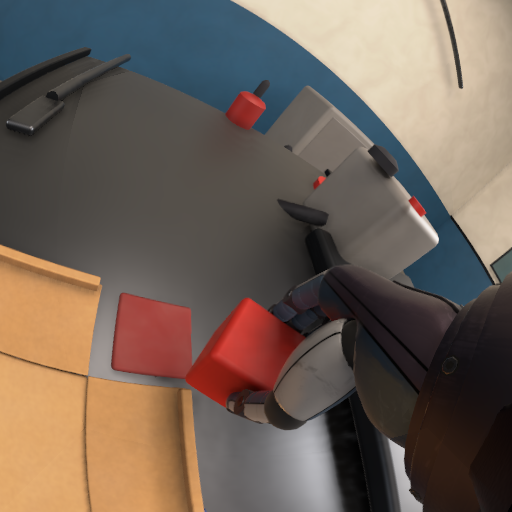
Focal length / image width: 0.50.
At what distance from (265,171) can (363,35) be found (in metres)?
2.143

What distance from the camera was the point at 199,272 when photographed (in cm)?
31.4

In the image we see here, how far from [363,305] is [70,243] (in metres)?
0.279

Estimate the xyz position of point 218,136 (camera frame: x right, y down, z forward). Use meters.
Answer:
(-0.096, -0.306, 0.596)

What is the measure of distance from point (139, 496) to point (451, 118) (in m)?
3.714

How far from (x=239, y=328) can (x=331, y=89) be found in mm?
2484

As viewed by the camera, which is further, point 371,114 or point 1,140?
point 371,114

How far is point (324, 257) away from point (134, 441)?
0.406 meters

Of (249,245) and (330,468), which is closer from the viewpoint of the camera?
(330,468)

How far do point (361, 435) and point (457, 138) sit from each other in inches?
147.25

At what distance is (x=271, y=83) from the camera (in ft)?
6.067

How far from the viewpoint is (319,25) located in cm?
144.5

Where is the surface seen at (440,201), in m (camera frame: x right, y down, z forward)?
(2.953, -0.872, 3.254)

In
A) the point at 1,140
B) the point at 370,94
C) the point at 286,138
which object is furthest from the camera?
the point at 370,94

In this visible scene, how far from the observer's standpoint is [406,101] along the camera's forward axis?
2020 mm

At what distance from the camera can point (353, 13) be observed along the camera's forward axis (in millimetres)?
1331

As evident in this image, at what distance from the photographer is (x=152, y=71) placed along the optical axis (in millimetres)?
1594

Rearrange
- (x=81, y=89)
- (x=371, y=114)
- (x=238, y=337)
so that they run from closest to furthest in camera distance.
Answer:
(x=238, y=337) → (x=81, y=89) → (x=371, y=114)

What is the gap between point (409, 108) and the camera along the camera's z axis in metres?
2.085

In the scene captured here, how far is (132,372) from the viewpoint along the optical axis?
191 millimetres

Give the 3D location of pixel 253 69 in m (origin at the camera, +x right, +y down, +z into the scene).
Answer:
(-0.021, -1.563, 1.730)

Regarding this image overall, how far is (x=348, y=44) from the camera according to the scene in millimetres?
1579

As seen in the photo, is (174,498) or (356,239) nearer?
(174,498)
